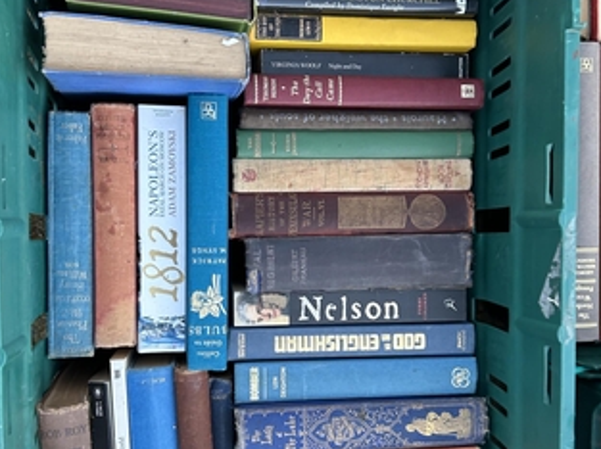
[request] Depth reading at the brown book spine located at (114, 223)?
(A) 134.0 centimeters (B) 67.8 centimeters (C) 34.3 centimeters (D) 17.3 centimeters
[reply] B
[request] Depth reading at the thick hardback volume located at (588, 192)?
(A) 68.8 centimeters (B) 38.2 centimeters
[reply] A
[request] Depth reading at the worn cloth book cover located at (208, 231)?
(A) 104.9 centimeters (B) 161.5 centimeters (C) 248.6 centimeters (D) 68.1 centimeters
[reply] D
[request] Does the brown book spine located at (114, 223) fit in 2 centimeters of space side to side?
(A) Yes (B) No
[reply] B
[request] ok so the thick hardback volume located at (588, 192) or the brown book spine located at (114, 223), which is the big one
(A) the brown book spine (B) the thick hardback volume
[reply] B
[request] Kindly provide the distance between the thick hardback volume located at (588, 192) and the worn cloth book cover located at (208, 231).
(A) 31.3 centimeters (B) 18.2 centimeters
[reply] A
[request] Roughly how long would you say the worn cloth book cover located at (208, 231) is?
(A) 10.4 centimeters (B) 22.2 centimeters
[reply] B
